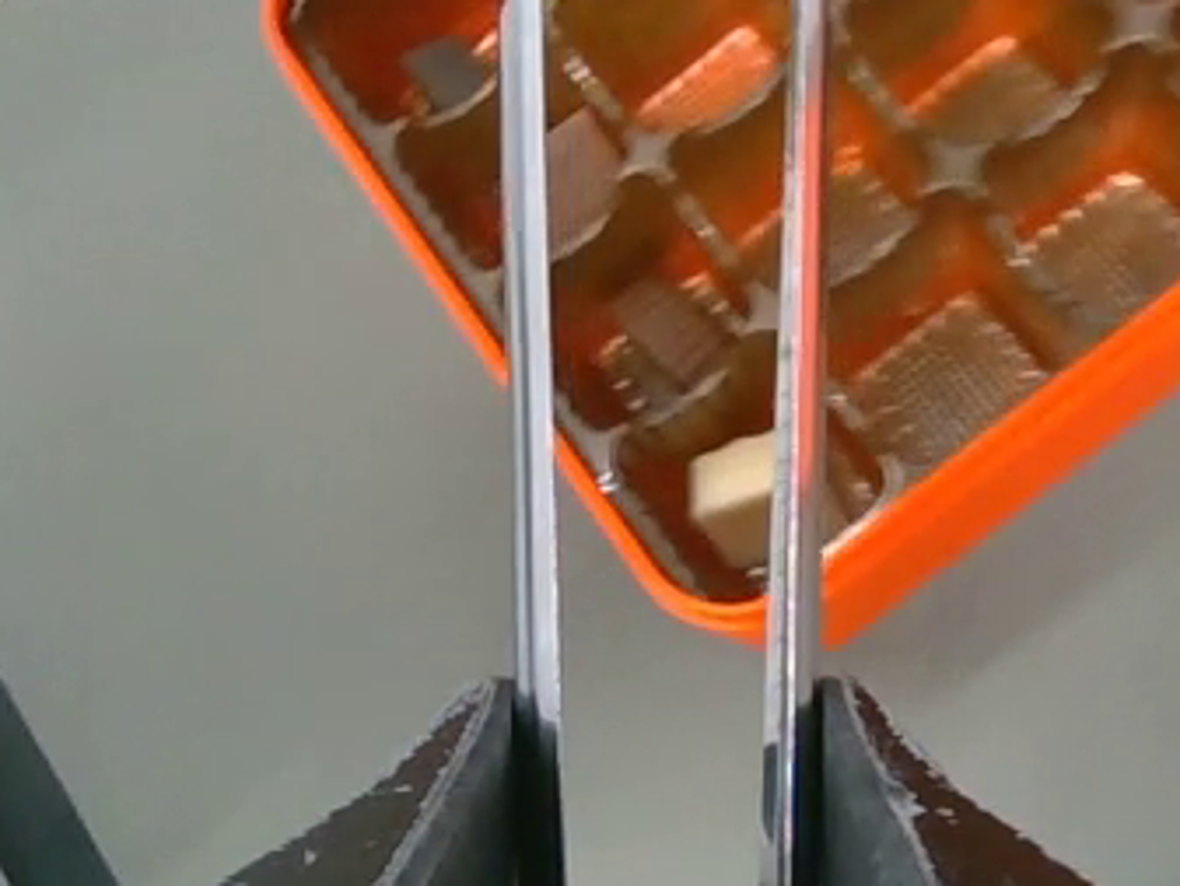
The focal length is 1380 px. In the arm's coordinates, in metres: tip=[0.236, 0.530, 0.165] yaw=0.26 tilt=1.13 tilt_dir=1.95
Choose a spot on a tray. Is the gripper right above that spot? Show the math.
Tray: at (1171, 22)
Spot straight below the gripper: (855, 785)
Error right in the picture ≈ 0.070 m
Error up in the picture ≈ 0.135 m
Picture right, in the arm's axes = (cos(yaw), sin(yaw)) = (cos(0.26), sin(0.26)) = (0.966, 0.257)
Picture up, in the arm's axes = (-sin(yaw), cos(yaw)) = (-0.257, 0.966)
Move = error right × picture right + error up × picture up = 0.070 × (0.966, 0.257) + 0.135 × (-0.257, 0.966) = (0.033, 0.148) m
New position = tip + move = (0.236, 0.530) + (0.033, 0.148) = (0.269, 0.678) m
Length of the move = √(0.033² + 0.148²) = 0.152 m
Lined up (within 0.02 m)? 0.152 ≥ 0.02, so no
